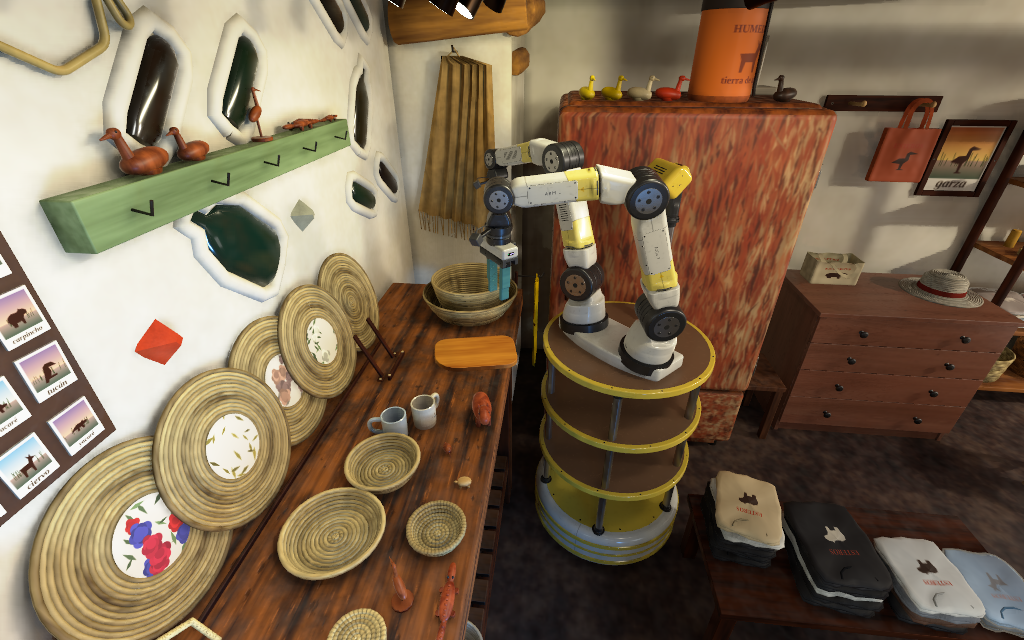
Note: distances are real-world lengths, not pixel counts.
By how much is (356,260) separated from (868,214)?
104.88 inches

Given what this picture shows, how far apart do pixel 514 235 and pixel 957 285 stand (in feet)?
6.892

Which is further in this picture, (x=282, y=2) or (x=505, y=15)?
(x=505, y=15)

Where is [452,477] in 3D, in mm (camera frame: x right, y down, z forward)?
(-136, 360, 1047)

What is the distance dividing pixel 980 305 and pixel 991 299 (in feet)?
1.653

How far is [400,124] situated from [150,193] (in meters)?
1.340

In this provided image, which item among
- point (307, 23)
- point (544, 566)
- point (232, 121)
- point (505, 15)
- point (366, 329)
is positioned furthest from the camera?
point (544, 566)

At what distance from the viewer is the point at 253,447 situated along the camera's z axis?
0.966 m

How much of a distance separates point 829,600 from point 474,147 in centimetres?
196.9

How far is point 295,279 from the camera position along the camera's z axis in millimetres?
1221

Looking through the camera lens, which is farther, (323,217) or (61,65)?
(323,217)

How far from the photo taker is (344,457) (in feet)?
3.604

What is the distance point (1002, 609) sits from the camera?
1.340 meters

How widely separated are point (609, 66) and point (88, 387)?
236.5cm

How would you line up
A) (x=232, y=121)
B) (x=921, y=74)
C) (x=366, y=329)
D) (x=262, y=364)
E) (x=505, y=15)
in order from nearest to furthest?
(x=232, y=121) → (x=262, y=364) → (x=366, y=329) → (x=505, y=15) → (x=921, y=74)

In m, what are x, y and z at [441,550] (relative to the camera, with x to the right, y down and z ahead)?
(-0.132, 0.433, 0.859)

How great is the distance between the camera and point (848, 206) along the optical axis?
2480 mm

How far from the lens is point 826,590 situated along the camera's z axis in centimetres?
135.2

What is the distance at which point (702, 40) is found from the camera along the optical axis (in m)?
1.546

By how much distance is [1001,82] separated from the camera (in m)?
2.137

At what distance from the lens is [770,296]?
6.007 feet

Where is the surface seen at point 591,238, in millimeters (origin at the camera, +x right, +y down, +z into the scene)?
(257, -264, 1480)

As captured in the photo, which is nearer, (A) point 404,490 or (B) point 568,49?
(A) point 404,490
